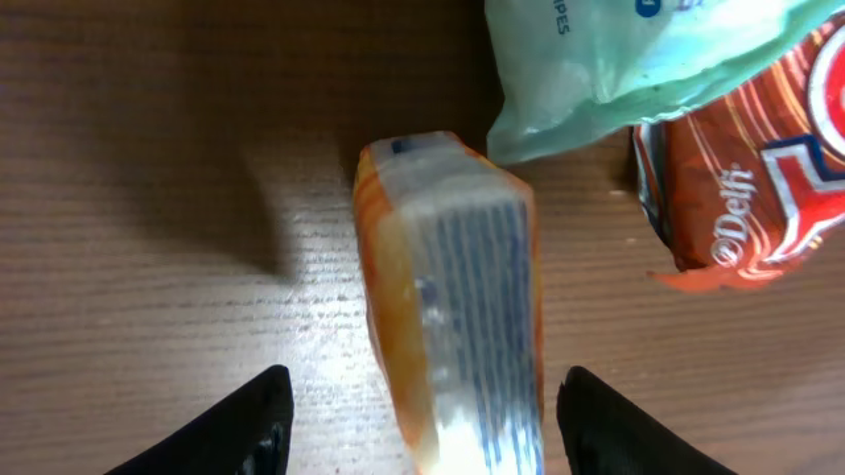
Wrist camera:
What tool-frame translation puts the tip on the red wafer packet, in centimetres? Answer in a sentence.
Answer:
In the end effector's own frame, reaching the red wafer packet takes a move of 7.6 centimeters to the right, 4.4 centimeters up and 2.8 centimeters forward.
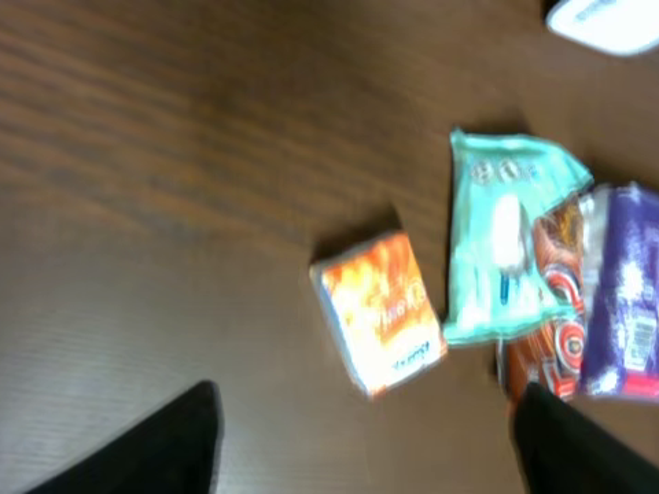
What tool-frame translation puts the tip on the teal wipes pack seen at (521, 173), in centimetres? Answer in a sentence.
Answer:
In the end effector's own frame, reaching the teal wipes pack seen at (521, 173) takes a move of 8.5 centimeters to the right, 0.1 centimeters up and 16.8 centimeters forward.
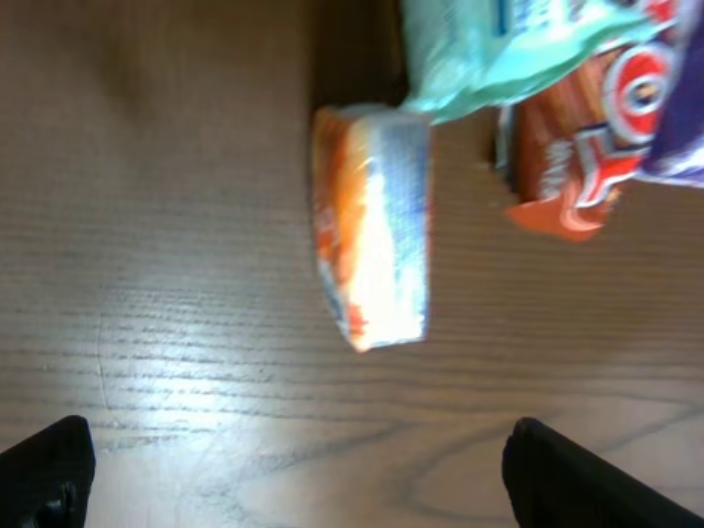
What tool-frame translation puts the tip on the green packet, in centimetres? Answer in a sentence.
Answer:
In the end effector's own frame, reaching the green packet takes a move of 6.2 centimeters to the right, 6.8 centimeters up and 10.1 centimeters forward.
